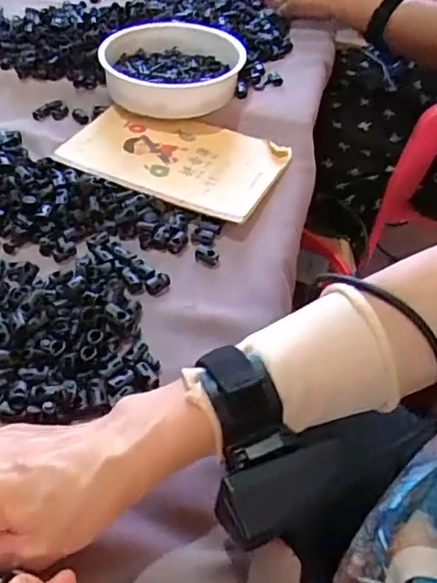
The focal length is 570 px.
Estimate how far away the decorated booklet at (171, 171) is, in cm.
58.0
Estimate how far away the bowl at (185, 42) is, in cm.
66.7
